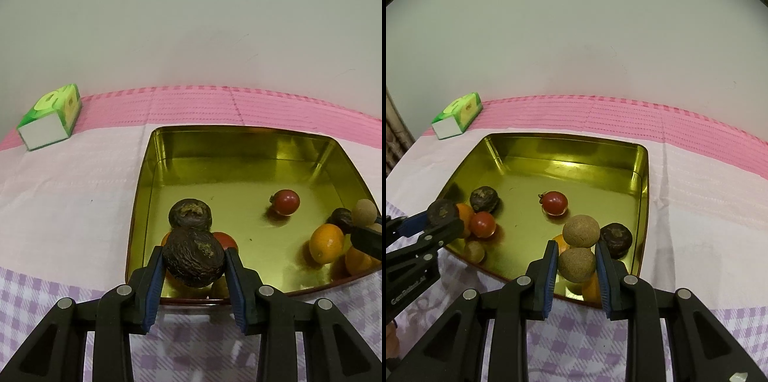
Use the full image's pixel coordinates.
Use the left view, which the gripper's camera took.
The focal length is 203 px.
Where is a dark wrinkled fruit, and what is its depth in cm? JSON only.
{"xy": [193, 262], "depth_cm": 10.1}
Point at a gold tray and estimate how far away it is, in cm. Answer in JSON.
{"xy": [242, 141], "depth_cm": 23.0}
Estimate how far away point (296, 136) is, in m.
0.219
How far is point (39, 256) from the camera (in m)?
0.166
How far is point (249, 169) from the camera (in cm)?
24.0
